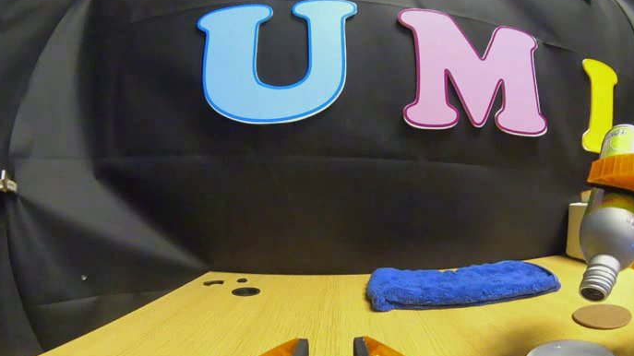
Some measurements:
Question: Which is farther away in this picture, the spot at [528, 324] or the spot at [178, 285]?
Answer: The spot at [178, 285]

Question: Which is farther away in this picture, the spot at [143, 219] or the spot at [173, 339]?
Answer: The spot at [143, 219]

Question: Which is farther away in this picture, the spot at [419, 287] or the spot at [327, 182]?
Answer: The spot at [327, 182]

